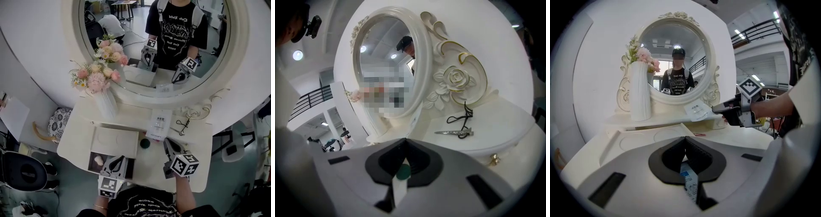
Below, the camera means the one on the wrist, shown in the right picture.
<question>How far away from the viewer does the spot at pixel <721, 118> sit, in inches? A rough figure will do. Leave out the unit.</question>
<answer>13</answer>
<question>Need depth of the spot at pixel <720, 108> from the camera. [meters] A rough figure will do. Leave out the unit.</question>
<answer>0.22</answer>
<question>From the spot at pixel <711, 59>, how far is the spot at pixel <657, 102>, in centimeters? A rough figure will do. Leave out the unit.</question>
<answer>45</answer>
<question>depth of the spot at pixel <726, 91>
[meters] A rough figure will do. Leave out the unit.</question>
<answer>0.49</answer>
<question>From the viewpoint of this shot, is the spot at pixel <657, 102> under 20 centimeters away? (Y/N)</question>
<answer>N</answer>
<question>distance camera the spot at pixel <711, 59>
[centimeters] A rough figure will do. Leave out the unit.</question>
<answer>36</answer>
